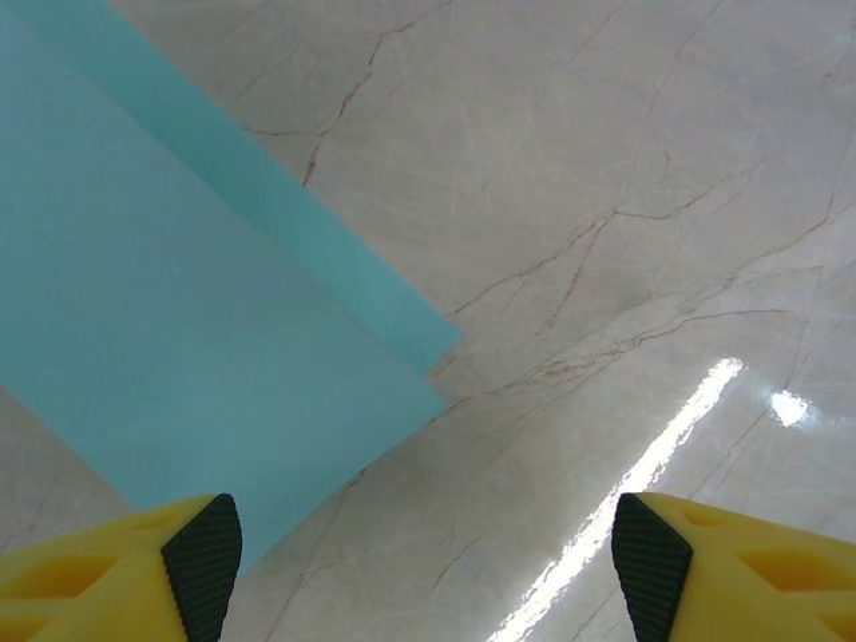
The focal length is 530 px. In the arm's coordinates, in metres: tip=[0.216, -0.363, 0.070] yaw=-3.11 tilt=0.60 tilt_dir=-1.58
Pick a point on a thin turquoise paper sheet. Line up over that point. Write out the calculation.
Thin turquoise paper sheet: at (185, 357)
Spot straight below the gripper: (418, 477)
Offset right in the image ≈ -0.064 m
Offset up in the image ≈ 0.033 m
Image right, in the arm's axes = (cos(yaw), sin(yaw)) = (cos(-3.11), sin(-3.11)) = (-1.000, -0.032)
Image up, in the arm's axes = (-sin(yaw), cos(yaw)) = (0.032, -1.000)
Move = offset right × image right + offset up × image up = -0.064 × (-1.000, -0.032) + 0.033 × (0.032, -1.000) = (0.065, -0.031) m
Target = tip + move = (0.216, -0.363) + (0.065, -0.031) = (0.281, -0.394) m
Distance to move = √(0.065² + (-0.031)²) = 0.072 m
Lined up already (within 0.02 m)? 0.072 ≥ 0.02, so no
